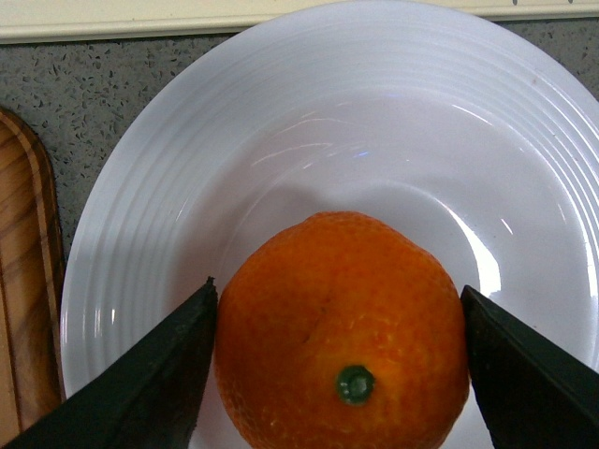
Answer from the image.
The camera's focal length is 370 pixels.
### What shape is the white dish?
The white dish is round.

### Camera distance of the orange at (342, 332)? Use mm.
Somewhere near 78 millimeters.

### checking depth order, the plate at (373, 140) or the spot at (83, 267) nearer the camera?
Should be the spot at (83, 267).

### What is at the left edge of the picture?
A brown wood-grain object with rounded corners.

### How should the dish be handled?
Carefully, keeping it level.

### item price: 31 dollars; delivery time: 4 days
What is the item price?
31 dollars

